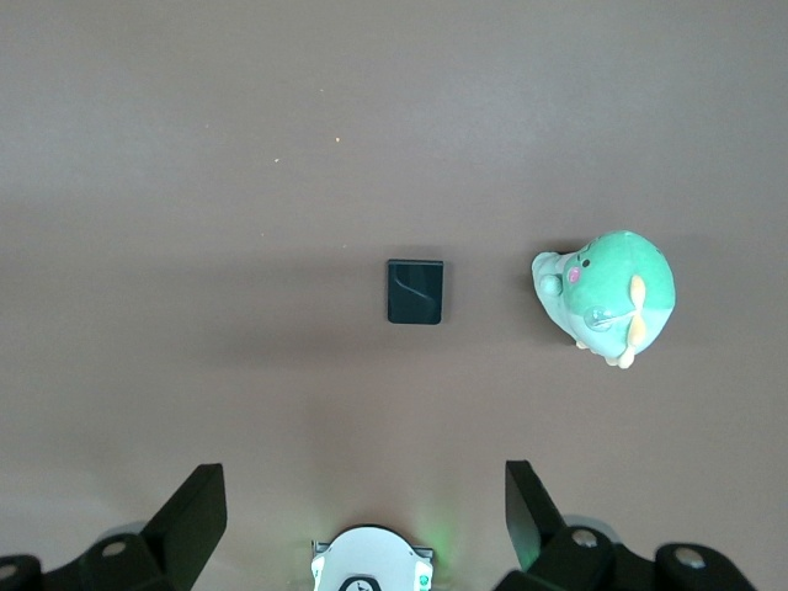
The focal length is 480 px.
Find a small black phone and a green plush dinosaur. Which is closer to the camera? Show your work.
Small black phone: at (415, 292), depth: about 61.9 cm
Green plush dinosaur: at (606, 297), depth: about 44.0 cm
Compare the depths: 44.0 < 61.9
Closer to the camera: green plush dinosaur
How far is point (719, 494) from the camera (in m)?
0.67
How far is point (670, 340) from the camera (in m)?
0.62
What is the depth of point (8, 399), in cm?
72.8
